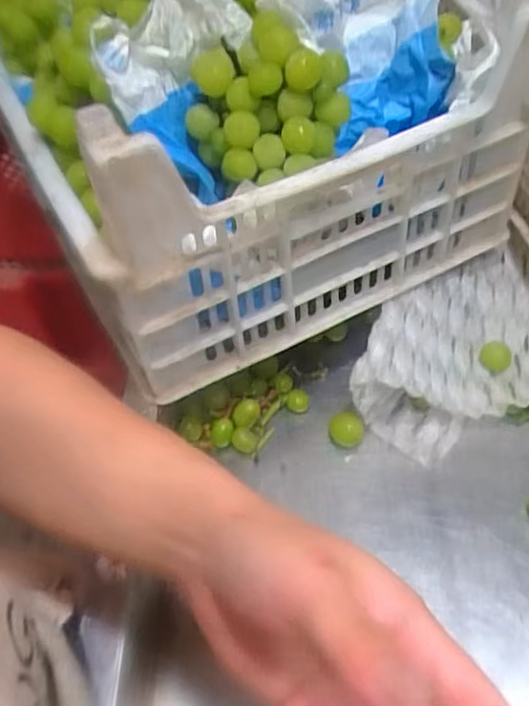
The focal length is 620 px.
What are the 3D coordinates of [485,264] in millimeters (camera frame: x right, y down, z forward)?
(226, -91, 632)

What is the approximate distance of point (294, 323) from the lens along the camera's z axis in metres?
0.530

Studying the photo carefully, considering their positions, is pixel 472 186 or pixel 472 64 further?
pixel 472 186

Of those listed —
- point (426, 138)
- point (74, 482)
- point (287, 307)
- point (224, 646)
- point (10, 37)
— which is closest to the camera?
point (224, 646)

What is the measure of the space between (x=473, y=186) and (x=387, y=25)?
0.571ft

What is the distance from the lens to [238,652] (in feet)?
0.806

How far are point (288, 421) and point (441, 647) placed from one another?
14.89 inches

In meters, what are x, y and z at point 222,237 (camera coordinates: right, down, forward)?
(-0.029, -0.082, 0.435)

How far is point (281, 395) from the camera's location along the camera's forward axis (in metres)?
0.599

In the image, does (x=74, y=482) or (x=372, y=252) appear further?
(x=372, y=252)

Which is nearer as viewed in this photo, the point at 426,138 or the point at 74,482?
the point at 74,482

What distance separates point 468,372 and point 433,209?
15.1cm

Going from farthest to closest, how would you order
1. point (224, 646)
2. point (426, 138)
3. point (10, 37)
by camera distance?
point (10, 37) > point (426, 138) > point (224, 646)

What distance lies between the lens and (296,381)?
613mm

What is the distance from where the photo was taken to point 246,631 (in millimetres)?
245

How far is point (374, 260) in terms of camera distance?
0.532 meters

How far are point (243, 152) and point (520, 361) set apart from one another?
327 millimetres

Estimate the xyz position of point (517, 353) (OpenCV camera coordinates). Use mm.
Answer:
(240, 0, 592)

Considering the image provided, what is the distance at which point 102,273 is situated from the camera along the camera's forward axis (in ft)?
1.364

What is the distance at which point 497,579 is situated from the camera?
0.471 meters

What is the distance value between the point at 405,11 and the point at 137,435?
46.5 cm

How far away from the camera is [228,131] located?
0.470 m

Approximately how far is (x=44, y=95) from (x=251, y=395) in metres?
0.320
